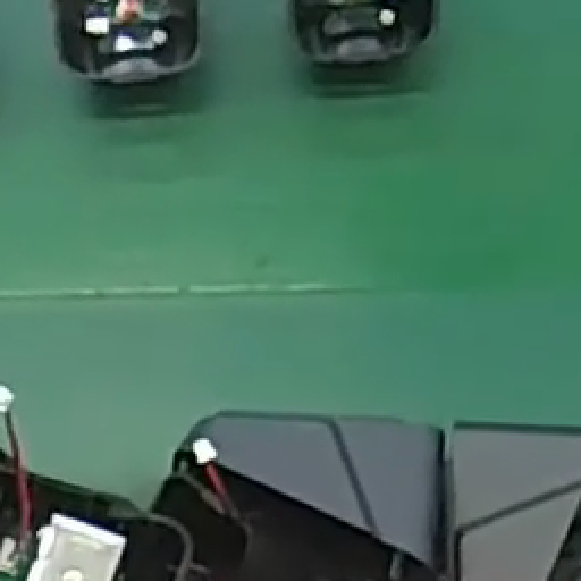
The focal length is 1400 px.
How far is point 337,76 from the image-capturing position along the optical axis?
1.416 ft

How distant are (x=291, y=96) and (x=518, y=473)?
0.148m

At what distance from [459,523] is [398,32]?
156 millimetres

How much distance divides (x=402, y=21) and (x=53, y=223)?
11.9 cm

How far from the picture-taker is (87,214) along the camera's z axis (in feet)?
1.394

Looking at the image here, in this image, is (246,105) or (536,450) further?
(246,105)

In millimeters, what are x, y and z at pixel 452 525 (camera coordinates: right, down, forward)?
(40, 58, 345)

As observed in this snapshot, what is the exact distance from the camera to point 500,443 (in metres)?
0.348

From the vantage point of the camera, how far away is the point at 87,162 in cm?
43.0

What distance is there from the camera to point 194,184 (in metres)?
0.424

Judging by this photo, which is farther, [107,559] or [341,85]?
[341,85]

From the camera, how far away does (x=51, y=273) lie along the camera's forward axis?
41.9 cm

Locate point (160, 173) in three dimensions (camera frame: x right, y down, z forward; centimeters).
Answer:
(-3.9, -3.5, 42.6)

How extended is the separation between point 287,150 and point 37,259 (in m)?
0.082

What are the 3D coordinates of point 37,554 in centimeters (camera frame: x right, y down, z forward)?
(-6.2, 6.5, 33.7)

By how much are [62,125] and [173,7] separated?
1.97 inches

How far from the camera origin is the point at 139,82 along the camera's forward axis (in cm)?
42.3

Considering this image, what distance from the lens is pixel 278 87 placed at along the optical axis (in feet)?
1.426

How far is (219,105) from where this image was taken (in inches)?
17.02

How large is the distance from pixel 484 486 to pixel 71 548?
103mm

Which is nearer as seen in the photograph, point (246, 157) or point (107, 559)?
point (107, 559)
